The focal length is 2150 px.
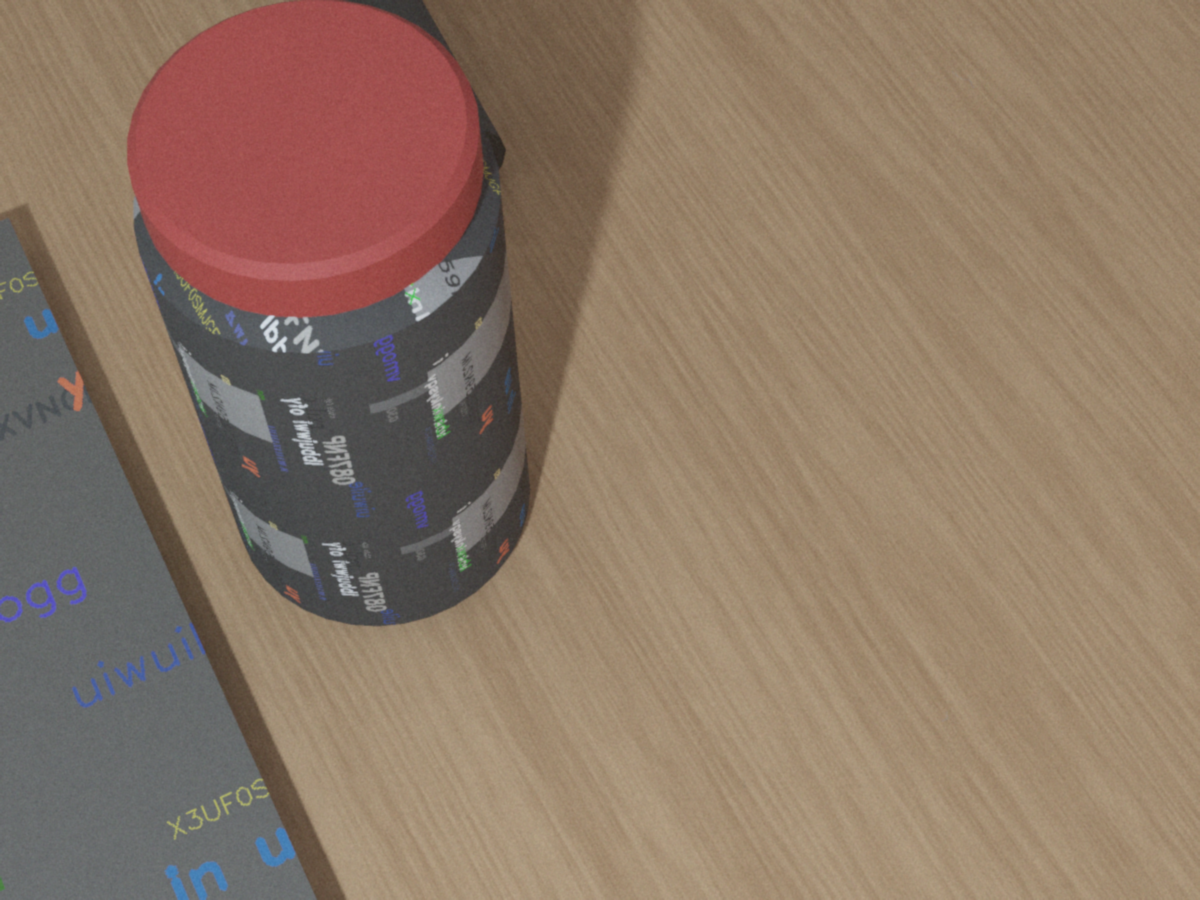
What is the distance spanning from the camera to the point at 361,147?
1.194ft

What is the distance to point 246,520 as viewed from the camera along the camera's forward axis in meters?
0.44

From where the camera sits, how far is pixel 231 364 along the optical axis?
37.7 centimetres

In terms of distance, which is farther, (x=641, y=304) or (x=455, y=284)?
(x=641, y=304)

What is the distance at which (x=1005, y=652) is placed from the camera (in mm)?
464

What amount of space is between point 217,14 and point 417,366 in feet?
0.70

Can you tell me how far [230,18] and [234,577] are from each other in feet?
0.47

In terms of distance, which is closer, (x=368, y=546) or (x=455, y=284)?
(x=455, y=284)

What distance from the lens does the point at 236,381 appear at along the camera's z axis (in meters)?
0.38

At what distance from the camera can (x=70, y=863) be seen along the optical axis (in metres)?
0.43

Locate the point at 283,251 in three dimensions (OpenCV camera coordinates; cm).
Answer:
(-5.2, -3.3, 35.4)

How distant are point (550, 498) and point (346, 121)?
0.459ft

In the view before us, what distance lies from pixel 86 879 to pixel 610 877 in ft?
0.34

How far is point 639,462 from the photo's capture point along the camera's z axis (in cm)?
48.9

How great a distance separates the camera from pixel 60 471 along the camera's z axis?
1.558 feet

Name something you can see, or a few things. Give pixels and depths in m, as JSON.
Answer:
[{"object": "jar", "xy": [338, 302], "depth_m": 0.360}]

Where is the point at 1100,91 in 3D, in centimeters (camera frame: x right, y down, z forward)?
(12.5, -9.0, 53.9)

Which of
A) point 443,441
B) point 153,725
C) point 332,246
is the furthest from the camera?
point 153,725
